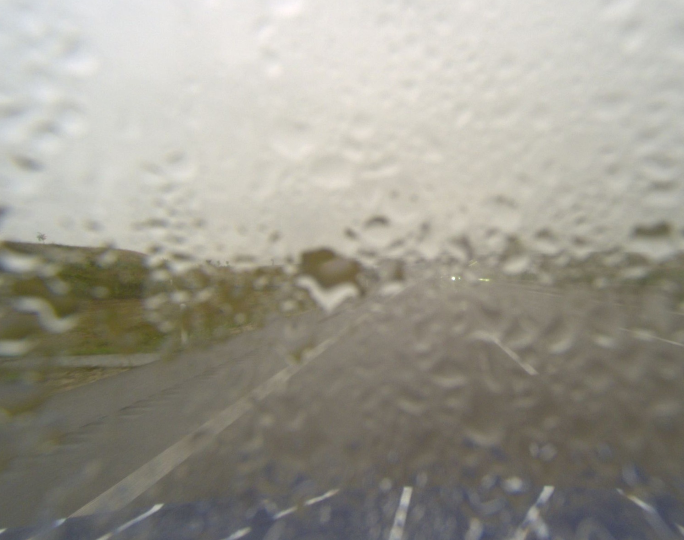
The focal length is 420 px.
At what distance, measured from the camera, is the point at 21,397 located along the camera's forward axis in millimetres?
7357

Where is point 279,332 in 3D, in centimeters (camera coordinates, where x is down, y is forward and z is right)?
(190, 1309, -174)

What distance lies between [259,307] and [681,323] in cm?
2060

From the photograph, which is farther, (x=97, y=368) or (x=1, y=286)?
(x=1, y=286)

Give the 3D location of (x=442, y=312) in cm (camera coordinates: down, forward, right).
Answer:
(180, 1717, 439)

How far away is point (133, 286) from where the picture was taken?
33103mm

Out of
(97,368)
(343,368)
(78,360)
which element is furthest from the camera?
(78,360)

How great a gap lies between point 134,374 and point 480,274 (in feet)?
242

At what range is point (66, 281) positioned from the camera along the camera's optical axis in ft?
99.1

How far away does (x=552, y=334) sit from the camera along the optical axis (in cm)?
1008

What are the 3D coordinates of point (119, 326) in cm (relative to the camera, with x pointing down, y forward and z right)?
(197, 1598, -749)

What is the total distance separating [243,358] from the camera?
9.13 meters

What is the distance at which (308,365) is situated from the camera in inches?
319

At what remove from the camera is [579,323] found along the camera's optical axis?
11.5 m

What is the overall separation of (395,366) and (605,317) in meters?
9.99

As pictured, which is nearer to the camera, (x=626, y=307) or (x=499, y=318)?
(x=499, y=318)

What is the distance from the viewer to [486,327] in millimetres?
11970

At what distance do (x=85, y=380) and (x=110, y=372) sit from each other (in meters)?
0.46

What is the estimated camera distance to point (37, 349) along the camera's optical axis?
1192 cm

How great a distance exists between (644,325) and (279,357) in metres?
10.2

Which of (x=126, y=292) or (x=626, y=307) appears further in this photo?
(x=126, y=292)

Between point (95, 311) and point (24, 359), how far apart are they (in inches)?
528

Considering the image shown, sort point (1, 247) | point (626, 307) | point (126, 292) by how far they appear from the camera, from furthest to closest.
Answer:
point (1, 247), point (126, 292), point (626, 307)
